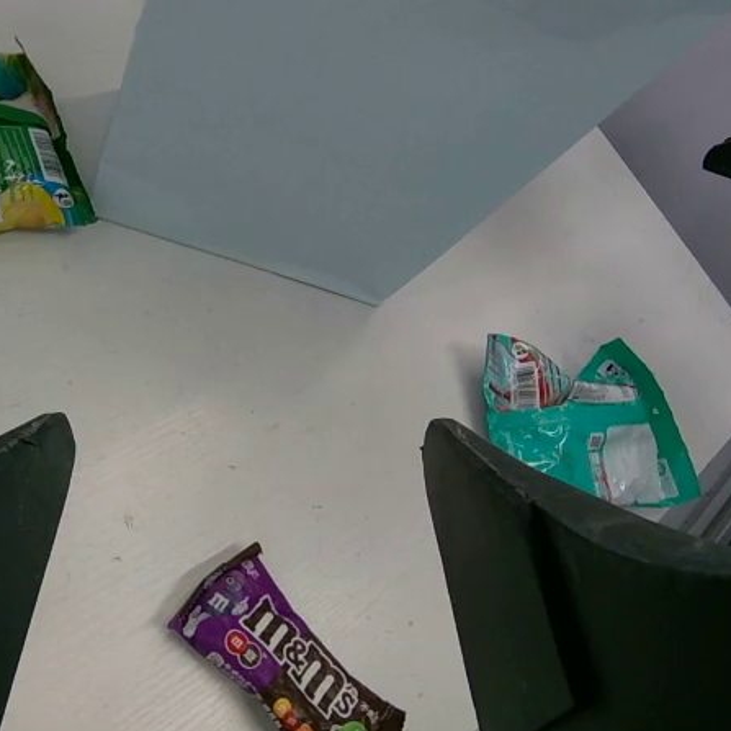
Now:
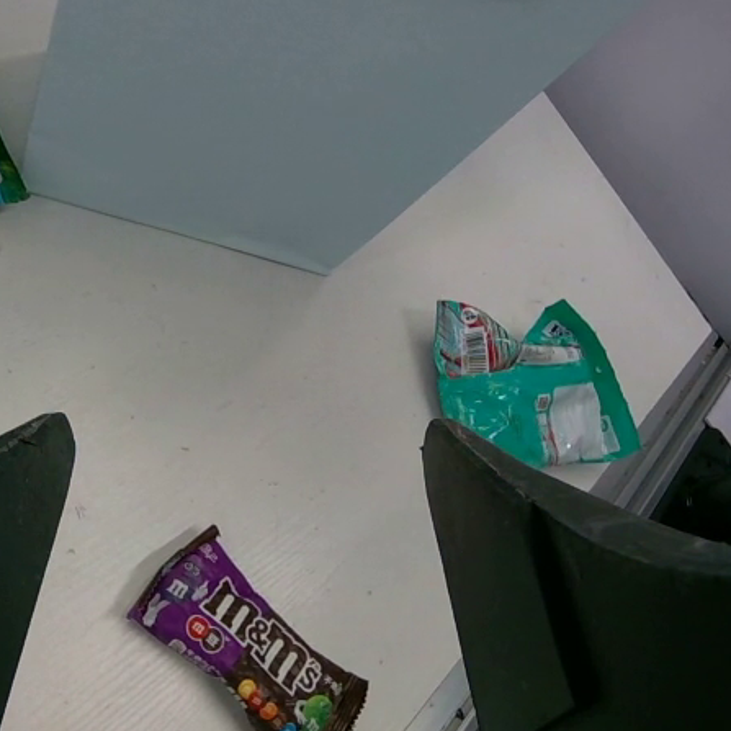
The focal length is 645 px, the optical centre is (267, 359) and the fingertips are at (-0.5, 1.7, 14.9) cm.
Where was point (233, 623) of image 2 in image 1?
[271, 641]
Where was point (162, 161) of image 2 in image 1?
[222, 189]
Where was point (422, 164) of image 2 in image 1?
[473, 196]
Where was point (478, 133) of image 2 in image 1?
[530, 164]
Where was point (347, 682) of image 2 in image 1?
[384, 712]
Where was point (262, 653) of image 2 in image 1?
[299, 673]
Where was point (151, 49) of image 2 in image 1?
[217, 84]
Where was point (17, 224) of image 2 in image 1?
[84, 246]
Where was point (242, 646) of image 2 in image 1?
[279, 664]
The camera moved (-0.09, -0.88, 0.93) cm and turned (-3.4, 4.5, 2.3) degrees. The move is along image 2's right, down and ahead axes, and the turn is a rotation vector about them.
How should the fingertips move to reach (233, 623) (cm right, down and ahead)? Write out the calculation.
Match in image 1: (271, 641)
Lens distortion: small
Without the rotation = (271, 641) rotated by (3.4, -4.5, -2.3) degrees = (231, 598)
Parallax in y = 598 − 623 = -25 px
Pixels from centre = 598 − 359 = 239 px
Depth = (focal length × move down − pixels from centre × move ahead) / parallax = (645 × (-0.88) − 239 × 0.93) / (-25) = (-567.6 − 222.27) / (-25) = -789.87 / (-25) = 31.6 cm
Right of the camera = (x − centre x) × depth / focal length = (233 − 267) × 31.6 / 645 = -1.7 cm
Down from the camera = (y − centre y) × depth / focal length = (623 − 359) × 31.6 / 645 = 12.9 cm
Offset = (right, down, depth) − fingertips = (-1.7, 12.9, 31.6) − (-0.5, 1.7, 14.9) = (-1.2, 11.2, 16.7) cm
Between the fingers? no
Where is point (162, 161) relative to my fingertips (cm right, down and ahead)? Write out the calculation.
Match in image 1: (222, 189)
Lens distortion: small, but the shift is too small to rely on once the turn is undone
Depth ≈ 33.9 cm
Right of the camera = (x − centre x) × depth / focal length = (162 − 267) × 33.9 / 645 = -5.5 cm
Down from the camera = (y − centre y) × depth / focal length = (161 − 359) × 33.9 / 645 = -10.4 cm
Offset = (right, down, depth) − fingertips = (-5.5, -10.4, 33.9) − (-0.5, 1.7, 14.9) = (-5.0, -12.1, 19.0) cm
Between the fingers? no
